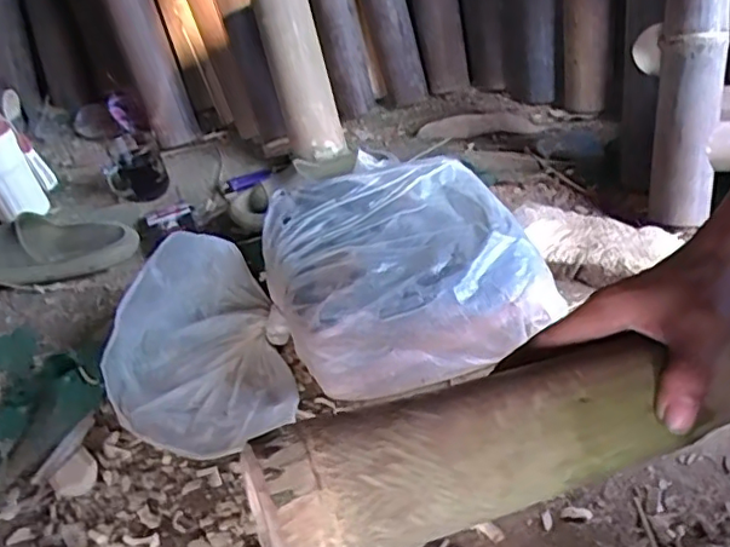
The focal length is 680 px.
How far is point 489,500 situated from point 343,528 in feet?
0.243

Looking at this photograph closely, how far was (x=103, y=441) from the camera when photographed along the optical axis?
2.324 ft

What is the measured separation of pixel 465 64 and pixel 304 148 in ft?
1.342

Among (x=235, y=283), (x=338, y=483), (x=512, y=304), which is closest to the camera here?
(x=338, y=483)

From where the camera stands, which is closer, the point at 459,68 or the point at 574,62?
the point at 574,62

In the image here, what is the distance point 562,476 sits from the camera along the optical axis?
335mm

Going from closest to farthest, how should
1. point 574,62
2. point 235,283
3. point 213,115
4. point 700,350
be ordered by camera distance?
point 700,350 < point 235,283 < point 574,62 < point 213,115

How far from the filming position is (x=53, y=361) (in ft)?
2.450

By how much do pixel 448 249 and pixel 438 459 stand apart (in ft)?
1.341

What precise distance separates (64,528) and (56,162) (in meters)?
0.729

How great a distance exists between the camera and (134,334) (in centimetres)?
76.9

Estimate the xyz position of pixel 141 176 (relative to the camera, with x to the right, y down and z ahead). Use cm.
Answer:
(-32.3, -14.1, 100.9)

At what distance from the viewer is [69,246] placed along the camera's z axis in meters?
0.927

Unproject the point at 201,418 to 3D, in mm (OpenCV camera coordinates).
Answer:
(-167, 148, 709)

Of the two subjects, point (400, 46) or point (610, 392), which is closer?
point (610, 392)

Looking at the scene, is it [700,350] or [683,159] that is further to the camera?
[683,159]

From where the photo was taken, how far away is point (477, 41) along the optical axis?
123.1 cm

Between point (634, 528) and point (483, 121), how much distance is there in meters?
0.713

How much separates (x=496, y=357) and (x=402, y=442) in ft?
1.350

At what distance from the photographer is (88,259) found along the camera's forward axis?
922mm

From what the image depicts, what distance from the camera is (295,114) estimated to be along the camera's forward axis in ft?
3.341

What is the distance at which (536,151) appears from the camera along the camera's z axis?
100.8cm

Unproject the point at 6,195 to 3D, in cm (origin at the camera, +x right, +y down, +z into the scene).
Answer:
(-50.9, -11.1, 100.3)
